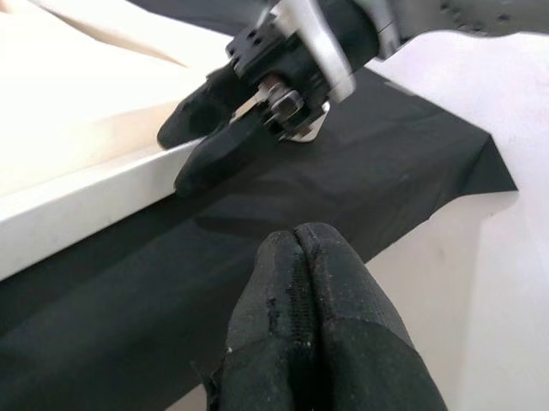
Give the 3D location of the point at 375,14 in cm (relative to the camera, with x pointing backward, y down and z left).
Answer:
(-18.1, -10.0, -5.0)

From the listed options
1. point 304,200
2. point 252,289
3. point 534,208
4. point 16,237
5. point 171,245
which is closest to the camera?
point 252,289

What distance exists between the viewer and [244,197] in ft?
0.808

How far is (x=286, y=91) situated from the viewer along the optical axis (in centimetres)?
18.0

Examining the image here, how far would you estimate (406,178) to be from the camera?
0.375 meters

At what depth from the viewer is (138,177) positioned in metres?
0.189

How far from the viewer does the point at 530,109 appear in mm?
522

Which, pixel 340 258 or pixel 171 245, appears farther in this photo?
pixel 171 245

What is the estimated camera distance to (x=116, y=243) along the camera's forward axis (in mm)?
187

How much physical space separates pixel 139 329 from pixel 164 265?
36 millimetres

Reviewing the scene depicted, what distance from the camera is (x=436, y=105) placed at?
59.7cm

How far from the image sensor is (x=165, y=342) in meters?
0.171

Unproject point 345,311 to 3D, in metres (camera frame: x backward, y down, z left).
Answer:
(-0.062, 0.018, -0.012)

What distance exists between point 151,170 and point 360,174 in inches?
8.22

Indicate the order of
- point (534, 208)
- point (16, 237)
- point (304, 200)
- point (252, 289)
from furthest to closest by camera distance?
point (534, 208)
point (304, 200)
point (16, 237)
point (252, 289)

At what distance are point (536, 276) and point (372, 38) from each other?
1.868 ft

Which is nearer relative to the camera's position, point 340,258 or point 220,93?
point 340,258

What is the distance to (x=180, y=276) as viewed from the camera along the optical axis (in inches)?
7.28

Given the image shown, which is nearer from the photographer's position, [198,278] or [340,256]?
[340,256]

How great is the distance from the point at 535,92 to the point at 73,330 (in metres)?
0.627

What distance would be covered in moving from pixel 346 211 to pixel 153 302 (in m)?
0.177

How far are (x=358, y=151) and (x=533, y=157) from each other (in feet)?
1.118

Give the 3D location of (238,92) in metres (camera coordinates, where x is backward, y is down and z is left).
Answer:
(-0.211, -0.070, 0.023)
